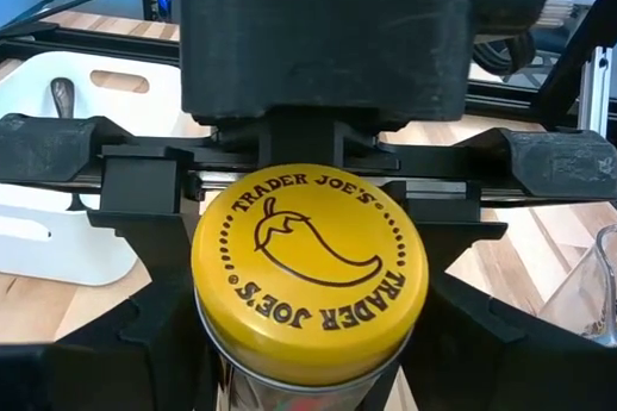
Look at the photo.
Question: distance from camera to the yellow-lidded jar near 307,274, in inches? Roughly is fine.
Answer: 3

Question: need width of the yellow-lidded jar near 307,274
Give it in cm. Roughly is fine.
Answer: 5

